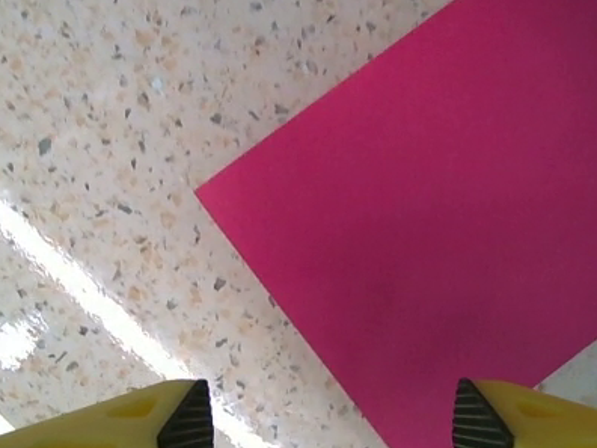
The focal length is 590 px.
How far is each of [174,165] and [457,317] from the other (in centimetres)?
8.8

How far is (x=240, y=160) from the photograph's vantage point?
0.162 m

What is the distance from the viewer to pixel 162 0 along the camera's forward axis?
16.3 centimetres

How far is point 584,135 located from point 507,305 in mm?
51

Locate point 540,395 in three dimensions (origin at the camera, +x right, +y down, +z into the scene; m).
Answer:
(0.033, 0.024, 0.081)

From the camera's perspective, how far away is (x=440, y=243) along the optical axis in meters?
0.160

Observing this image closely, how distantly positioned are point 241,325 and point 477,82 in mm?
93

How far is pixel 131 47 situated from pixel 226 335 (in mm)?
84

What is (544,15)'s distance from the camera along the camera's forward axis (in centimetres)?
15.6

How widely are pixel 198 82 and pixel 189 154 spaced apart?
0.020 m

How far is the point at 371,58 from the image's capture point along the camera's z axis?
0.160 meters

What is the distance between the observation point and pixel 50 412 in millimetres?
169

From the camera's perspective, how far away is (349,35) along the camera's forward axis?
0.524 ft

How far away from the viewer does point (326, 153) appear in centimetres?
16.1

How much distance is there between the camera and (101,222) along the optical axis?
16.6cm

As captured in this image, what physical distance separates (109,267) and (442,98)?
0.338 ft

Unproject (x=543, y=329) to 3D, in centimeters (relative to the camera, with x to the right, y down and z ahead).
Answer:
(6.7, 2.9, 15.9)

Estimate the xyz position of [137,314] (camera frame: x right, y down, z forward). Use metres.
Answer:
(-0.044, 0.025, 0.166)
